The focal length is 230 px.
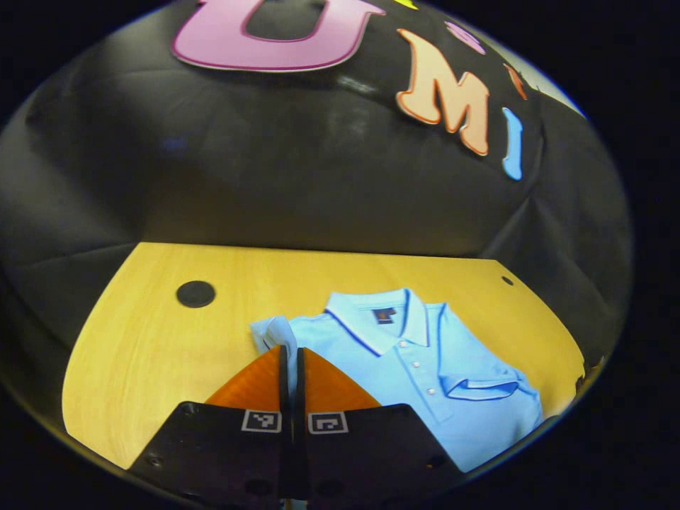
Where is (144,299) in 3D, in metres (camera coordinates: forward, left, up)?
(0.191, 0.231, -0.062)

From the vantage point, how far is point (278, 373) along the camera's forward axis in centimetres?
10.0

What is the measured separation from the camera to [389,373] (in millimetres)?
216

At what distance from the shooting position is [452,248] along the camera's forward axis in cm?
53.5

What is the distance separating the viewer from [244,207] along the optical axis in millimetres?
303

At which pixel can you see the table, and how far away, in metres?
(155,354), 0.144 metres

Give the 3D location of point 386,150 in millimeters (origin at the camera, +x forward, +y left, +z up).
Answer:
(335, -84, 194)

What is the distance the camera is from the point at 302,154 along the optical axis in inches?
11.50

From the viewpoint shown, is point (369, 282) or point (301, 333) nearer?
point (301, 333)

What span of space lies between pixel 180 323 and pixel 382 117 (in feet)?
1.40

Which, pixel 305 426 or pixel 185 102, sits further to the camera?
pixel 185 102

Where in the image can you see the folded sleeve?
(484, 387)

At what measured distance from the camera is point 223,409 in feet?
0.19

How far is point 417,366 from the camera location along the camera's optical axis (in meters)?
0.23

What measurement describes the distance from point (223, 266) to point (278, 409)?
0.27m

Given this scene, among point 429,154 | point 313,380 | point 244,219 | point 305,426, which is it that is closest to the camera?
point 305,426

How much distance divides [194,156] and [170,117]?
81 mm

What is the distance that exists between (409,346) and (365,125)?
0.36 meters

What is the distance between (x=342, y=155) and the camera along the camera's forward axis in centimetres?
31.5

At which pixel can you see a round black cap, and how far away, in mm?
(195, 293), 230 mm
